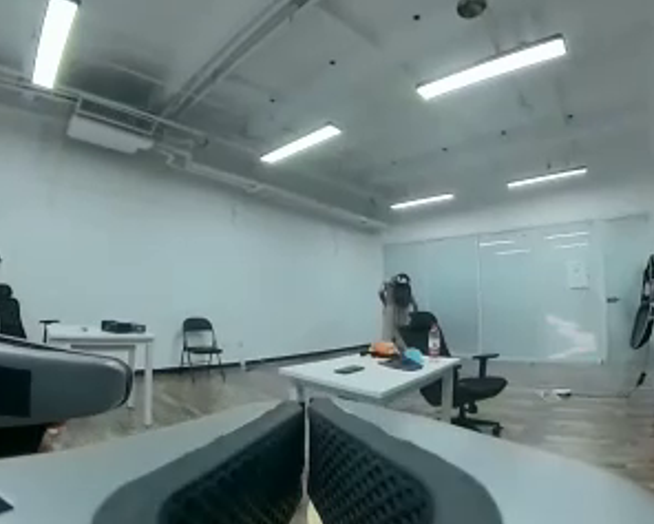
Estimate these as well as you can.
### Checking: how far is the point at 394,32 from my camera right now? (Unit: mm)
About 2882 mm.

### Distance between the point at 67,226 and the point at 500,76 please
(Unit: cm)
Just about 554.7 cm.

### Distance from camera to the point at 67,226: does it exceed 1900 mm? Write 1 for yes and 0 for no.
1

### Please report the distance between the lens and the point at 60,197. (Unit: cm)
329.3 cm or so.

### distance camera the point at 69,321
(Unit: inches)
Depth: 130.6 in.

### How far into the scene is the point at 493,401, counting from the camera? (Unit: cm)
About 332.5 cm from the camera.

